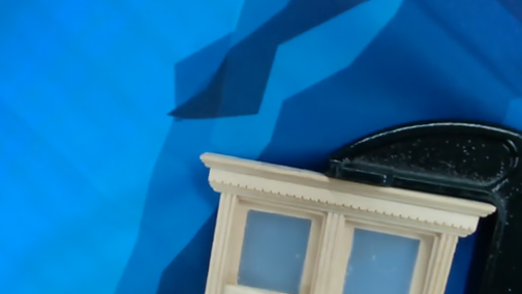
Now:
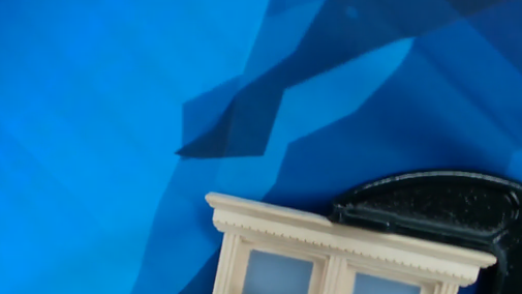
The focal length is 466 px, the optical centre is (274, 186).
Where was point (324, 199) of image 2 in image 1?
[320, 154]
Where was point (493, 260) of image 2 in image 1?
[492, 208]
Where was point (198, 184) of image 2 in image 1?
[193, 145]
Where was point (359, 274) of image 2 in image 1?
[357, 230]
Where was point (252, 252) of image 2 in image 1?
[250, 212]
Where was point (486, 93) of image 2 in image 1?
[482, 41]
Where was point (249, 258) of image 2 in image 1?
[247, 218]
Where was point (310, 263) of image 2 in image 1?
[308, 220]
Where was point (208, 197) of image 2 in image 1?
[203, 157]
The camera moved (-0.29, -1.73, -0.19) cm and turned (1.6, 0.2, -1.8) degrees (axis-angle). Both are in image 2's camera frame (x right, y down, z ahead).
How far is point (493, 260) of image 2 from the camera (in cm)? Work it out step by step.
Same point in image 1: (492, 208)
Lens distortion: small
Corrected for the turn = (492, 208) rotated by (-1.6, -0.2, 1.8) degrees = (489, 228)
Shift in y = 228 − 260 = -32 px
Pixels from centre = 228 − 186 = 42 px
Depth = (focal length × move down − pixels from centre × move ahead) ÷ shift = (466 × (-1.73) − 42 × (-0.19)) ÷ (-32) = (-806.18 − (-7.98)) ÷ (-32) = -798.2 ÷ (-32) = 24.9 cm
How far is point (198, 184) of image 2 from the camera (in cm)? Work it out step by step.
Same point in image 1: (193, 145)
Lens distortion: small
Corrected for the turn = (193, 145) rotated by (-1.6, -0.2, 1.8) degrees = (193, 156)
Shift in y = 156 − 184 = -28 px
Pixels from centre = 156 − 186 = -30 px
Depth = (focal length × move down − pixels from centre × move ahead) ÷ shift = (466 × (-1.73) − (-30) × (-0.19)) ÷ (-28) = (-806.18 − 5.7) ÷ (-28) = -811.88 ÷ (-28) = 29.0 cm
